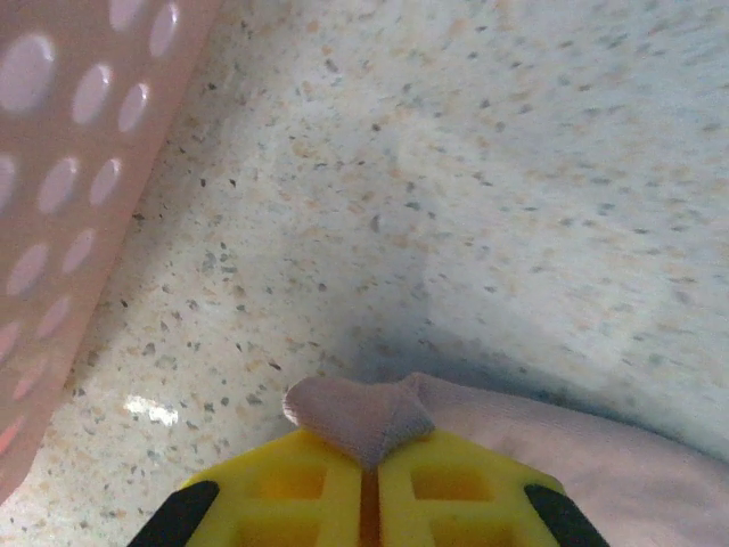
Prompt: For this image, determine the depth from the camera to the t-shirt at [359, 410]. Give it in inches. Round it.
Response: 3

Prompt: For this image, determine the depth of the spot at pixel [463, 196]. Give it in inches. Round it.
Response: 4

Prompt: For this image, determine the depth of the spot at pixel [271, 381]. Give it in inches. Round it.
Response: 5

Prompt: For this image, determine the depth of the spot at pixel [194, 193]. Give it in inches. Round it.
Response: 4

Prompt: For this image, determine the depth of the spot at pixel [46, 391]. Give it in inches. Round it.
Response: 4

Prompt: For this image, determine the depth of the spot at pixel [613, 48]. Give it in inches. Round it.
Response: 4

